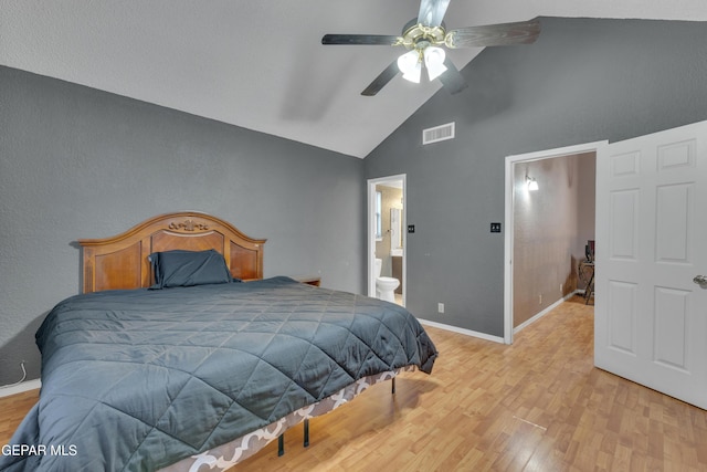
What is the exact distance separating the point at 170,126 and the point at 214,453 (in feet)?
9.64

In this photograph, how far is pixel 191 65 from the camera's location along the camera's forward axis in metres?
2.68

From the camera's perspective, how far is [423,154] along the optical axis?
160 inches

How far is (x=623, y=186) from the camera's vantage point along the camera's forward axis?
2539 mm

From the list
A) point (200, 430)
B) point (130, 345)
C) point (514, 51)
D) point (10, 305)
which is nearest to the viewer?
point (200, 430)

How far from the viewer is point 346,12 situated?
2631 mm

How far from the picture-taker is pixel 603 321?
2.69m

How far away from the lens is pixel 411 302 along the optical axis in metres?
4.23

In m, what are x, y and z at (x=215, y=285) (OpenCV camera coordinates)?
(-1.27, 0.46, 2.84)

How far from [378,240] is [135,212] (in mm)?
3910

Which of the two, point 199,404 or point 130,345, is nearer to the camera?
point 199,404

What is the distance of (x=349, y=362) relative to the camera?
1708 millimetres

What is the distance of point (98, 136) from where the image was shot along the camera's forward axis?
8.67ft

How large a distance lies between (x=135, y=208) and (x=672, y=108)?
15.0 feet

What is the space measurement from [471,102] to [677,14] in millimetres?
1700

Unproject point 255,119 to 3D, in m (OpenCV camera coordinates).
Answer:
(-1.11, -1.32, 3.48)

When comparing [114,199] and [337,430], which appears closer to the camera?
[337,430]

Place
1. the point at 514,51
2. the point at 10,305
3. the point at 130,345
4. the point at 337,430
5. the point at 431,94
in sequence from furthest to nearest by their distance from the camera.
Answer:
the point at 431,94 > the point at 514,51 > the point at 10,305 > the point at 337,430 > the point at 130,345

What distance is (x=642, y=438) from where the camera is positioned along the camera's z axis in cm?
178

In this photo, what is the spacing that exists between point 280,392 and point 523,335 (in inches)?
126

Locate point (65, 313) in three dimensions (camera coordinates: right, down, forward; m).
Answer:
(-1.81, 0.49, 1.93)

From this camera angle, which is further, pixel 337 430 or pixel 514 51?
pixel 514 51

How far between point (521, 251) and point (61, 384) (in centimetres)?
409
